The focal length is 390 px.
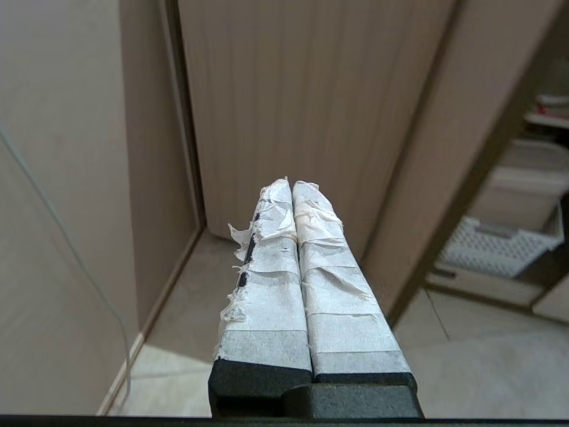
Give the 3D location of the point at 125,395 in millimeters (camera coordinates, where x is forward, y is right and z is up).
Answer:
(806, -347, -396)

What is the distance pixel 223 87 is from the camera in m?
0.72

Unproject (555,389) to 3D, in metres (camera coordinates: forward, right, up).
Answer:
(0.890, 0.610, -0.398)

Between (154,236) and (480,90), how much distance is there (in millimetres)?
669

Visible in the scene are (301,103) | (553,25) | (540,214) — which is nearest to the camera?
(553,25)

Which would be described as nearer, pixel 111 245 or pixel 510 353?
pixel 111 245

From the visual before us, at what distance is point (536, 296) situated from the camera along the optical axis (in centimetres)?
95.1

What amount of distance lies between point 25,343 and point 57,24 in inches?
16.31

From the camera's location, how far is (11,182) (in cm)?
42.0

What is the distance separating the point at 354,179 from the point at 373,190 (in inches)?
1.84

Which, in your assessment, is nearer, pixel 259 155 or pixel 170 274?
pixel 259 155

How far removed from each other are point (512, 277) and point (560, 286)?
9.7 centimetres

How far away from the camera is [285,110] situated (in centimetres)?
72.4

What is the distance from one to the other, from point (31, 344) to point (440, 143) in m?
0.64

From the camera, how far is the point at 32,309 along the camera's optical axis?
0.50 m

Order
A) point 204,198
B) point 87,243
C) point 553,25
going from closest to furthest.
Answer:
point 553,25
point 87,243
point 204,198

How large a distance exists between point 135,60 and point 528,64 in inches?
21.23

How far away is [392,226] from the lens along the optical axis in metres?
0.74

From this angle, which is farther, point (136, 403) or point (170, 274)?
point (170, 274)

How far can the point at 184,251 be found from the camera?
1.04 m

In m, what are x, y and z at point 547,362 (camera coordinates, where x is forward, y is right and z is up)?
(0.932, 0.620, -0.352)

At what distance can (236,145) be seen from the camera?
2.683ft

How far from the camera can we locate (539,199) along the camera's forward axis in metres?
0.80
